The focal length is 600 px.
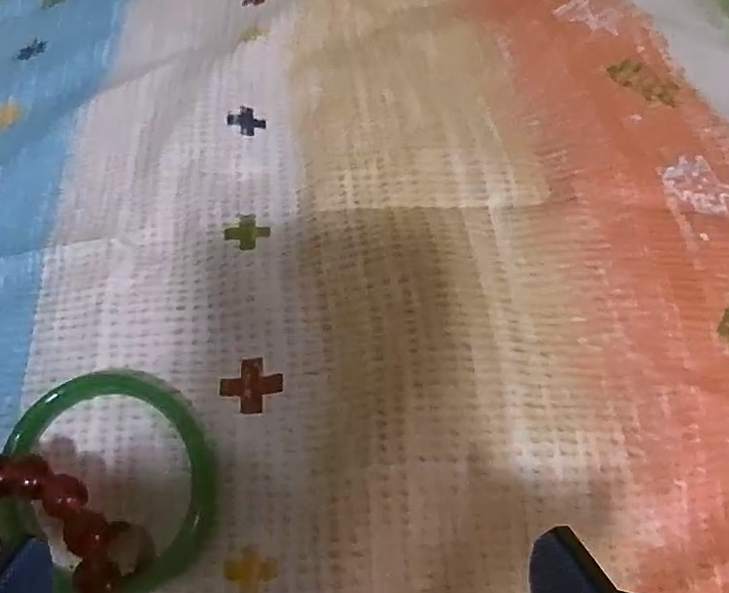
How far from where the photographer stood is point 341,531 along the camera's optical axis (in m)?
0.159

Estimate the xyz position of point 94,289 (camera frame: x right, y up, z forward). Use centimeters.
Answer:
(-9.8, 0.4, 20.5)

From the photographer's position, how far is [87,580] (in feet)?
0.446

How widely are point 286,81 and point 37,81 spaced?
148 mm

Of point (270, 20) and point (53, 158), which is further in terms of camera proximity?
point (270, 20)

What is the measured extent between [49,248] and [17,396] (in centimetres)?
6.4

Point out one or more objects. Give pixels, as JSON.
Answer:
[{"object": "green bangle", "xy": [197, 482]}]

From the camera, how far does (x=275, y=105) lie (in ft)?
0.820

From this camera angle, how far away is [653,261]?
0.680 feet

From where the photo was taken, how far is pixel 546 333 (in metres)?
0.192

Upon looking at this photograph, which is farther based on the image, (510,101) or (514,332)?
(510,101)

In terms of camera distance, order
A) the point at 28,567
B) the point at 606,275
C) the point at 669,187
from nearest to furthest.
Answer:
the point at 28,567 < the point at 606,275 < the point at 669,187

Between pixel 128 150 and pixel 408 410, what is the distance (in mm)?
163

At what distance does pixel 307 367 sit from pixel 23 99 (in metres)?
0.230

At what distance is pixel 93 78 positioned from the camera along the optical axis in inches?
10.95

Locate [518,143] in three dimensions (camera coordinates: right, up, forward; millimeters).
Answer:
(64, 64, 237)

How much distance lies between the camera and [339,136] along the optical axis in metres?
0.239

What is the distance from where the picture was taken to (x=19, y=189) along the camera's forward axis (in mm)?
236
